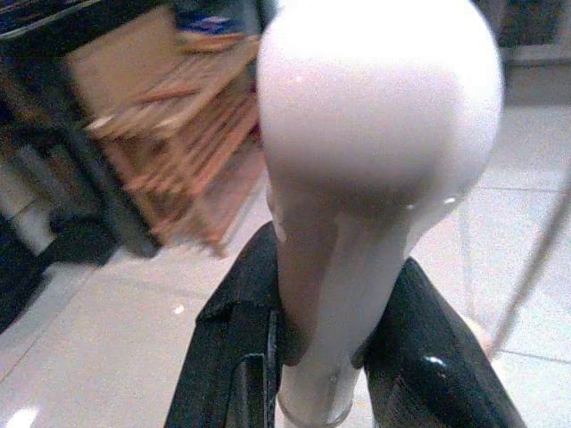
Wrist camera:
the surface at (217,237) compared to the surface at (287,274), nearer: The surface at (287,274).
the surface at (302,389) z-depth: 82 mm.
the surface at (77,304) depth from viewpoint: 1049 mm.
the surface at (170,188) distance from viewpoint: 944 mm.
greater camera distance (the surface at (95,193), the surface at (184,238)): The surface at (184,238).
